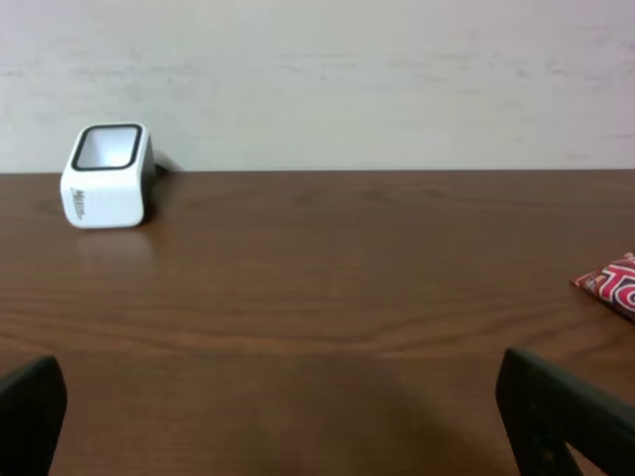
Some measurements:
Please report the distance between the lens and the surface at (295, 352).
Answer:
32.6 centimetres
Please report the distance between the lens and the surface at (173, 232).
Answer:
46.3 centimetres
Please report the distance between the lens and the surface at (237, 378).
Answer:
30.2 centimetres
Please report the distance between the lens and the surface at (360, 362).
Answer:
32.0 centimetres
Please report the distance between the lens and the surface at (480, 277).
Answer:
41.7 centimetres
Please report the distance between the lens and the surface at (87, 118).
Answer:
54.4 centimetres
